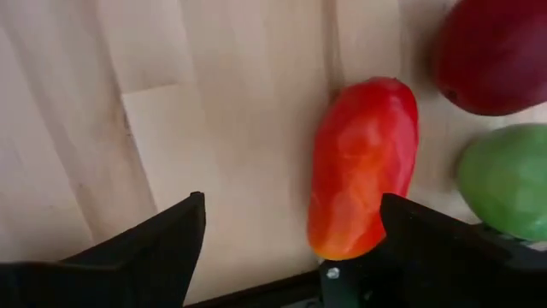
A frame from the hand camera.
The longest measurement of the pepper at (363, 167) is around 10.5 centimeters.
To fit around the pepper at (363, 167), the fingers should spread 5.9 centimeters.
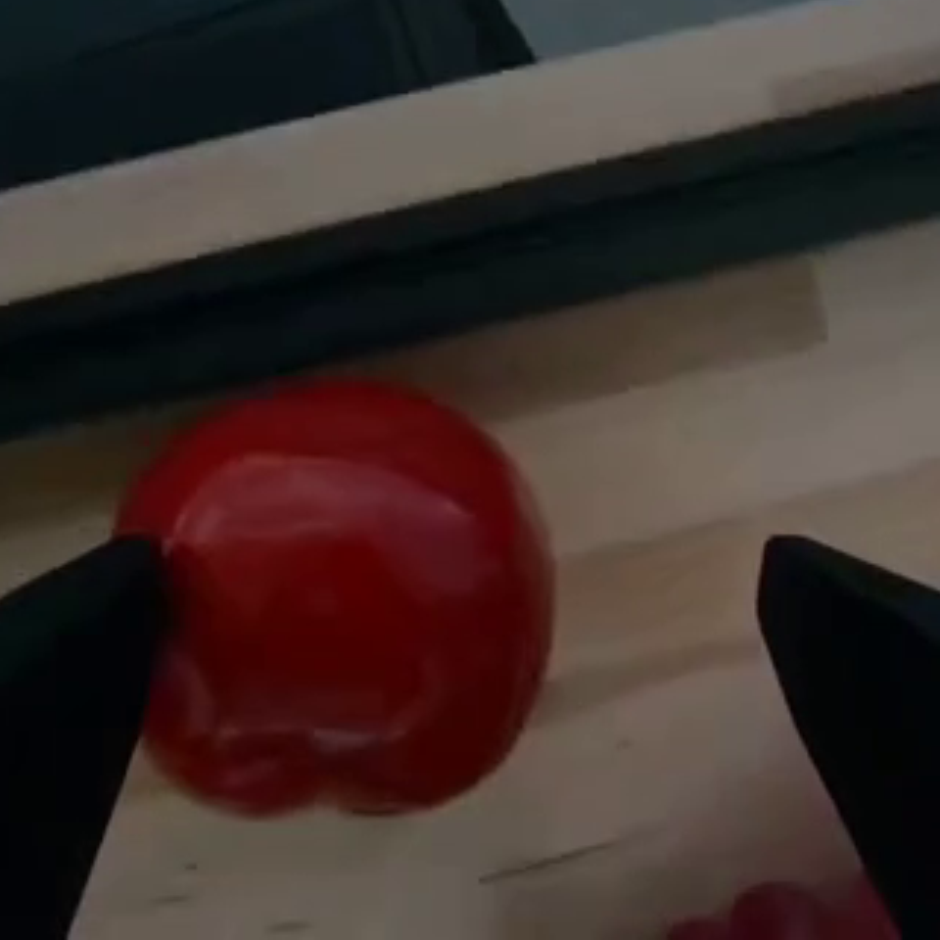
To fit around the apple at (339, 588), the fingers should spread 4.5 centimeters.
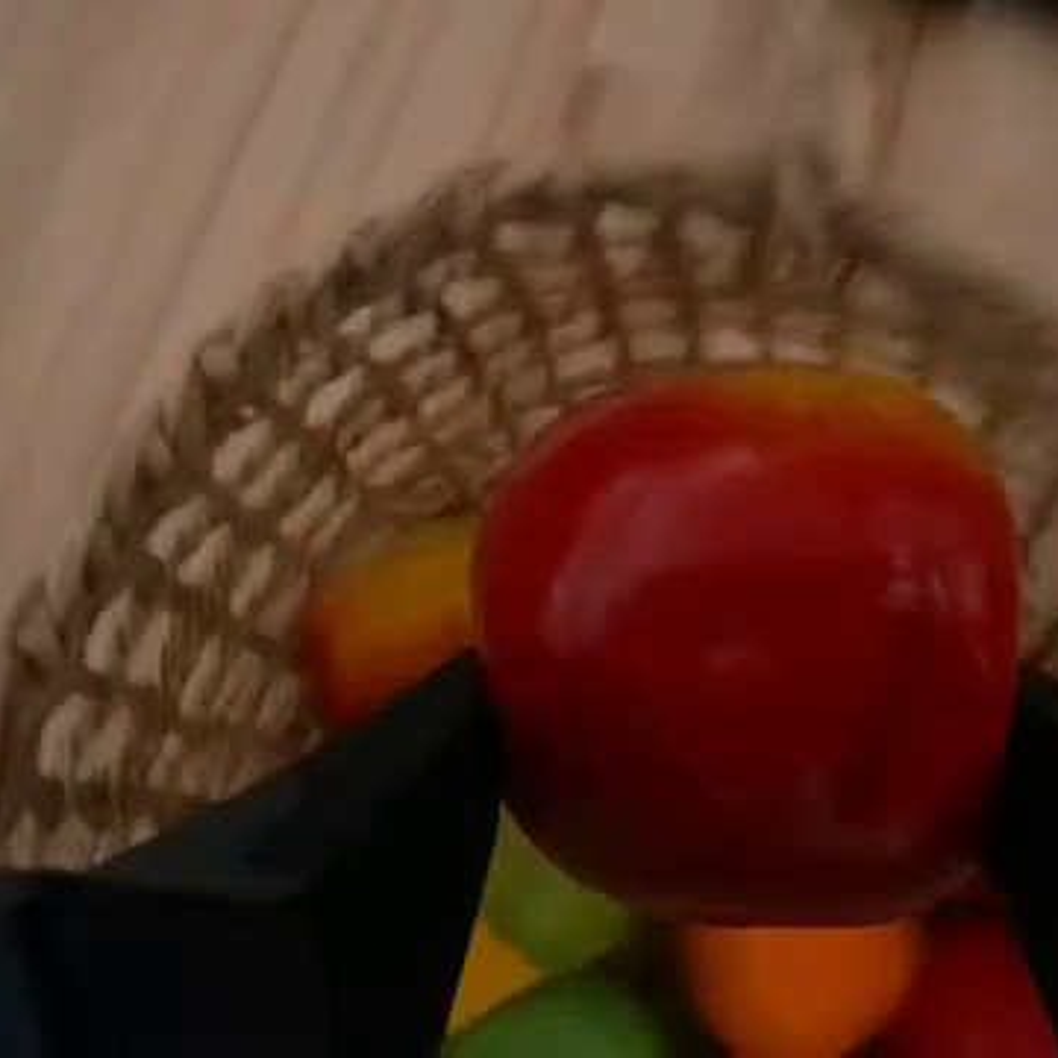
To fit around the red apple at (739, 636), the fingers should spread 5.0 centimeters.
